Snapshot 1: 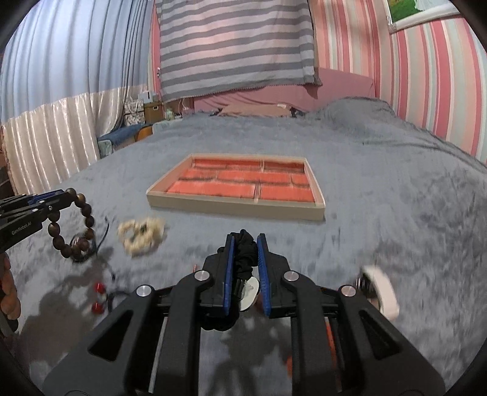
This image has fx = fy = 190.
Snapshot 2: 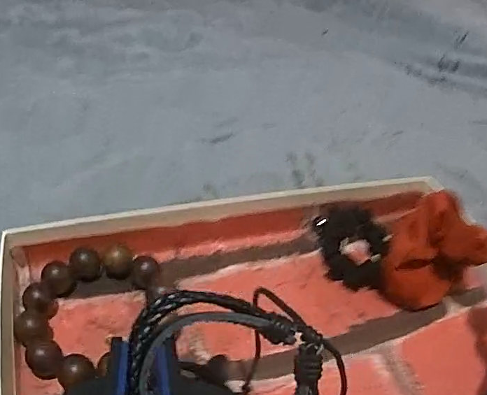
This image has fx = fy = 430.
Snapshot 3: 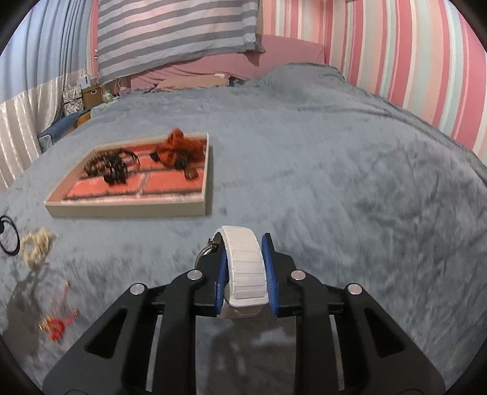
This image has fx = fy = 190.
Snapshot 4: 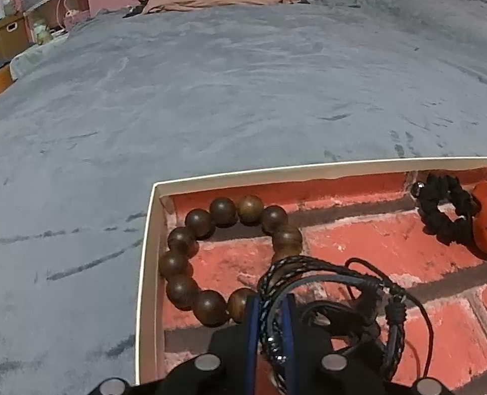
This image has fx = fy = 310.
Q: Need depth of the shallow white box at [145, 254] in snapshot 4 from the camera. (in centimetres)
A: Depth: 16.9 centimeters.
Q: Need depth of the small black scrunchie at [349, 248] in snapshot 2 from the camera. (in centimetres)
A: It's roughly 30.4 centimeters from the lens.
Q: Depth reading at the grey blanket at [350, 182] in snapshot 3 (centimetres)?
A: Depth: 29.8 centimeters.
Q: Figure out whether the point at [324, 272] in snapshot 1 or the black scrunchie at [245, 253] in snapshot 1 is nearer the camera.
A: It's the black scrunchie at [245, 253] in snapshot 1.
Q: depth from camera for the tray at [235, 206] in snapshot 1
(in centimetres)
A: Around 31.9 centimeters.
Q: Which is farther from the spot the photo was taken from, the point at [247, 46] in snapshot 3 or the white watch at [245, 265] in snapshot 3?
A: Probably the point at [247, 46] in snapshot 3.
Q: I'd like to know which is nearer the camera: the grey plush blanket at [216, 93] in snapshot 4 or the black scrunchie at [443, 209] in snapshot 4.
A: Should be the black scrunchie.
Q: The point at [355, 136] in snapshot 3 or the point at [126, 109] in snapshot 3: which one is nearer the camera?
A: The point at [355, 136] in snapshot 3 is closer.
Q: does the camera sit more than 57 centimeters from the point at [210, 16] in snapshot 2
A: yes
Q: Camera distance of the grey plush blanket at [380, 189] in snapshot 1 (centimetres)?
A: The depth is 37.9 centimeters.
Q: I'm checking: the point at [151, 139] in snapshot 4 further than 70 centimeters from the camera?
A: no
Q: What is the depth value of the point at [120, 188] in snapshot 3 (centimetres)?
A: It's roughly 30.5 centimeters from the lens.
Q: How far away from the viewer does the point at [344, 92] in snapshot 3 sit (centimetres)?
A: 89.0 centimeters or so.
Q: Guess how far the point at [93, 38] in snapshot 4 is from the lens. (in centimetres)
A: Around 79.6 centimeters.
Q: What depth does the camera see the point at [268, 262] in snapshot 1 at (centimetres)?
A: 8.7 centimeters.
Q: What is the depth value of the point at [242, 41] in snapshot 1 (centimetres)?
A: I'd say 147.2 centimeters.
